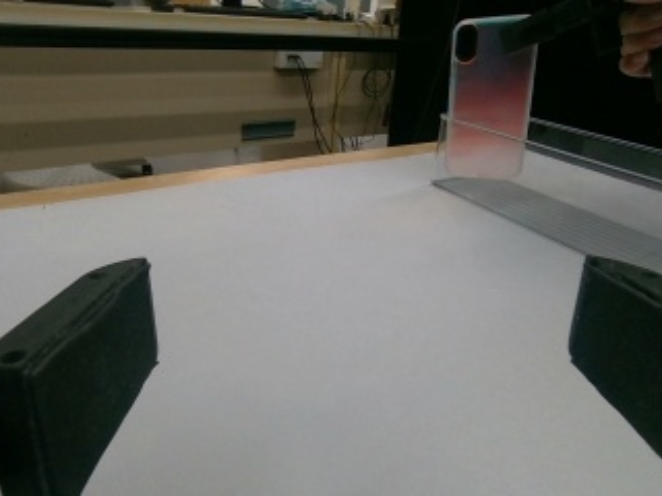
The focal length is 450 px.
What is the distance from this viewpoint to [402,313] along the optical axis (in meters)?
0.274

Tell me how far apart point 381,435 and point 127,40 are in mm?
1041

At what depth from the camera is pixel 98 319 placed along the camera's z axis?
6.9cm

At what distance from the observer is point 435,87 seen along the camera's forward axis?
144.9cm

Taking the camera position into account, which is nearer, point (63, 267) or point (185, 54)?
point (63, 267)

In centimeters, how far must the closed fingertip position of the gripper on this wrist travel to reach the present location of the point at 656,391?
6.4

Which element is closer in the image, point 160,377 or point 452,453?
point 452,453

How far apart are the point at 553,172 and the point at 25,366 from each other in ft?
1.599

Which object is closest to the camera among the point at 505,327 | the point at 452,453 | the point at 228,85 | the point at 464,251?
the point at 452,453

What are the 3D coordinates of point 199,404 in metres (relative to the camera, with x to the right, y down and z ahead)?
(-0.059, 0.070, 0.198)

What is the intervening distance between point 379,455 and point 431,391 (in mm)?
47

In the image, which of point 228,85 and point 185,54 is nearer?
point 185,54

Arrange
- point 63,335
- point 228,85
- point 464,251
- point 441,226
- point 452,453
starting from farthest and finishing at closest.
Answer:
point 228,85, point 441,226, point 464,251, point 452,453, point 63,335

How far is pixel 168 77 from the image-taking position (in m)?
1.321

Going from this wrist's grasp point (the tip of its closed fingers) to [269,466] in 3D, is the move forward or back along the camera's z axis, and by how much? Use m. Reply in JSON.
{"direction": "forward", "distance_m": 0.060}

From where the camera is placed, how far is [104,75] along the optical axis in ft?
4.018

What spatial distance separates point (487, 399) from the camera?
0.709ft

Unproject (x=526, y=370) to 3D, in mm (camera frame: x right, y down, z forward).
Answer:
(102, 64, 237)

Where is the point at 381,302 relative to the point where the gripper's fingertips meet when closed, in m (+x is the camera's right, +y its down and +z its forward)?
(0.026, 0.027, 0.169)

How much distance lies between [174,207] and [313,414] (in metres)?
0.248

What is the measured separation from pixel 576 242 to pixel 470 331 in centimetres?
17.9

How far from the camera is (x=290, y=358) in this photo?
0.754 ft

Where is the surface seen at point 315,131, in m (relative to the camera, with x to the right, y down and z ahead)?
(-0.059, -0.434, 1.667)

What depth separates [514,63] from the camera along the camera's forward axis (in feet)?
1.346

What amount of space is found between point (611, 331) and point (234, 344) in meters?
0.184

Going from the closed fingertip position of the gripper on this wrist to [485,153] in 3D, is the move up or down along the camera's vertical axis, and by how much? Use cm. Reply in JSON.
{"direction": "up", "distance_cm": 9.7}

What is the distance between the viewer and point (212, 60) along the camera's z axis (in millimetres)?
1366
